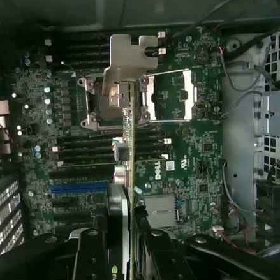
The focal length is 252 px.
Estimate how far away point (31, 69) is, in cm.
33.3
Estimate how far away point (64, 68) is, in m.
0.332
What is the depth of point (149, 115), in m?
0.332
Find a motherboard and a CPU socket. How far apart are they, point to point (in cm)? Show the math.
Motherboard: pixel (192, 165), depth ≈ 35.2 cm
CPU socket: pixel (108, 114), depth ≈ 33.8 cm
Offset across the image ≈ 13.9 cm
Depth offset = 35.2 - 33.8 = 1.4 cm
Straight-line distance = √(offset across the image² + depth offset²) = √(13.9² + 1.4²) = 14.0 cm
